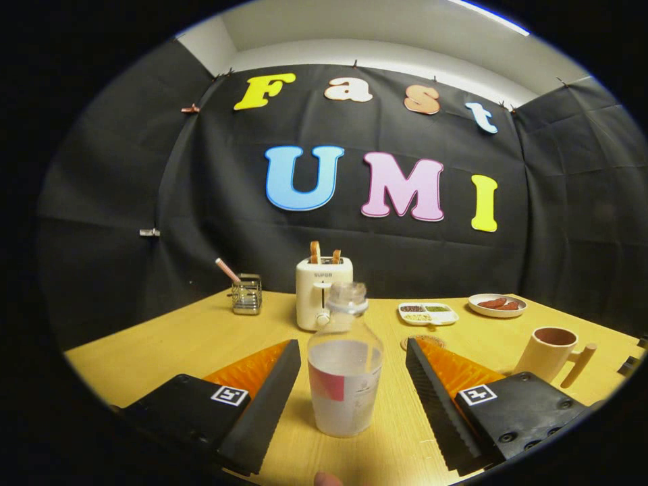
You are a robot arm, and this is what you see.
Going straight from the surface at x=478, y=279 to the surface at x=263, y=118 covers 126.7 cm.
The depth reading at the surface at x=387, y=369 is 28.2 cm.
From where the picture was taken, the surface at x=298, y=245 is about 78.6 cm away.
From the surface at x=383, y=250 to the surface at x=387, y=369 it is 55.1 cm.
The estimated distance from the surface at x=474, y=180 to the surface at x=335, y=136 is 66.5 cm.
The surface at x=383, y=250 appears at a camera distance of 78.1 cm.
